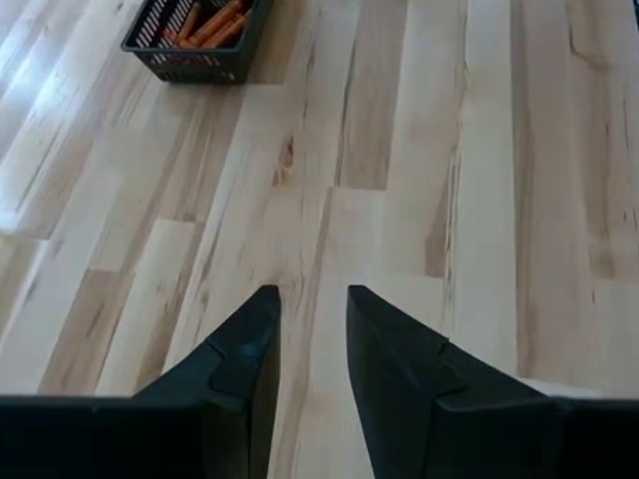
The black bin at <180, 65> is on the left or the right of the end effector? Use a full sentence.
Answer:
To center on the black bin at <180, 65>, the arm must translate left.
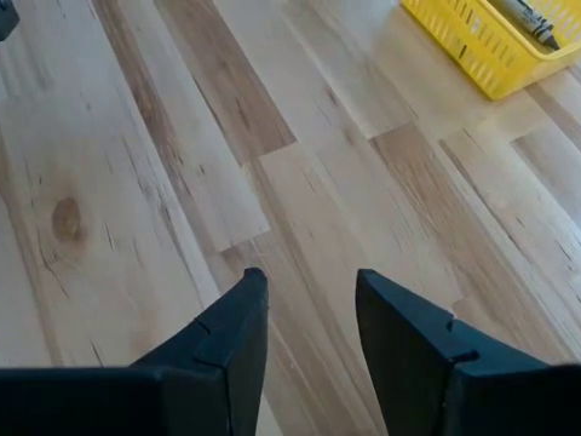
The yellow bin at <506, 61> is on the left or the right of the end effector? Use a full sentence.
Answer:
To center on the yellow bin at <506, 61>, the arm must translate right.
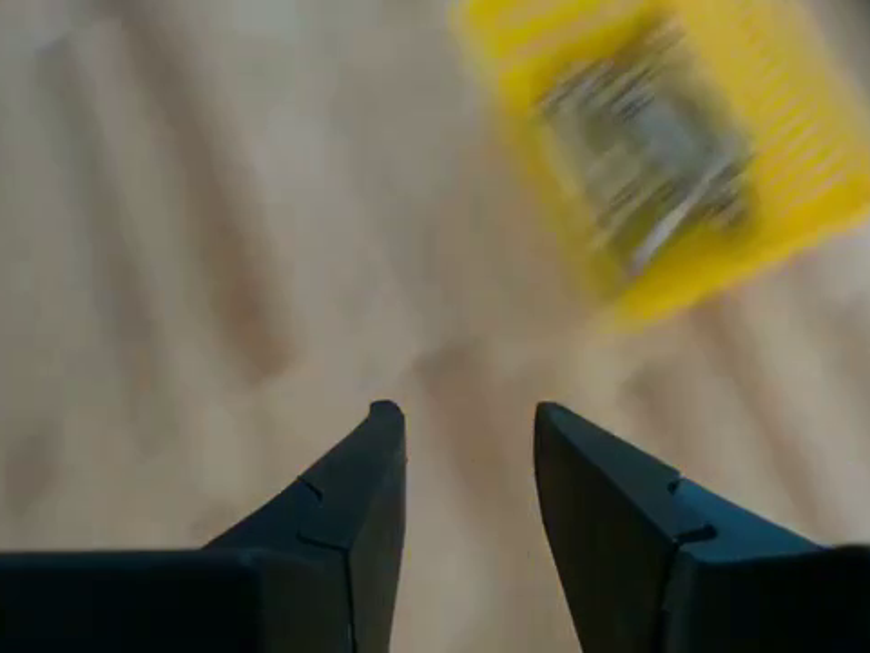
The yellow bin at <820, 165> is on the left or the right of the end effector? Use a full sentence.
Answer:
To center on the yellow bin at <820, 165>, the arm must translate right.
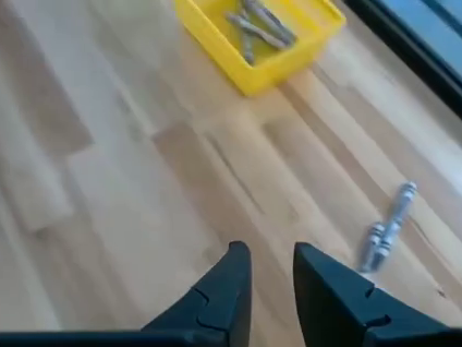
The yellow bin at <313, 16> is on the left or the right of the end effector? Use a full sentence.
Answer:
To center on the yellow bin at <313, 16>, the arm must translate right.
